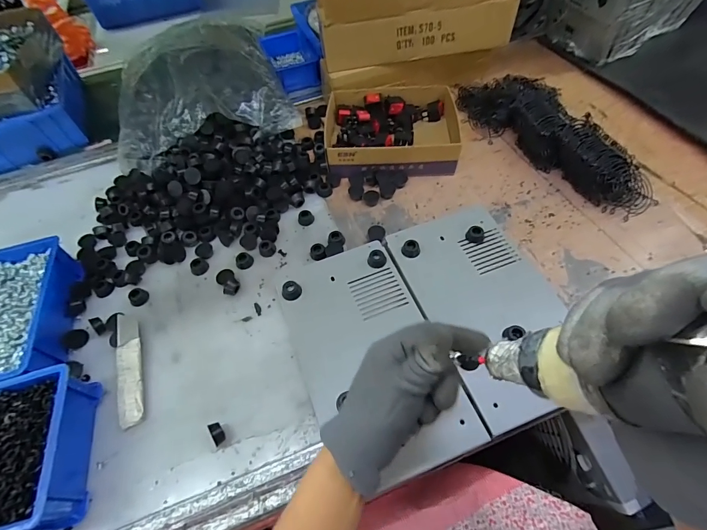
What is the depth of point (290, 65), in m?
0.722
